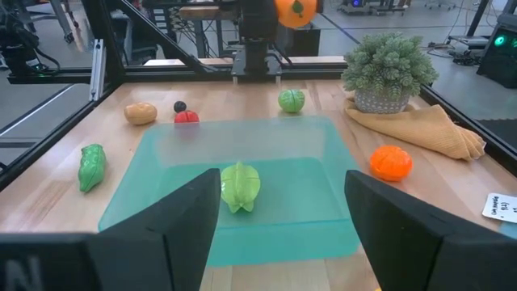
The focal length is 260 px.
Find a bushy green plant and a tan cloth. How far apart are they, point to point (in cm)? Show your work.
Bushy green plant: at (390, 67), depth ≈ 40.8 cm
Tan cloth: at (422, 126), depth ≈ 42.5 cm
Offset in the image plane ≈ 11.0 cm
Depth offset = 42.5 − 40.8 = 1.7 cm
Total distance = √(offset in the image plane² + depth offset²) = √(11.0² + 1.7²) = 11.1 cm
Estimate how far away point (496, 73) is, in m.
2.595
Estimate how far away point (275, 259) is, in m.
0.260
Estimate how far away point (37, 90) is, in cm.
278.1
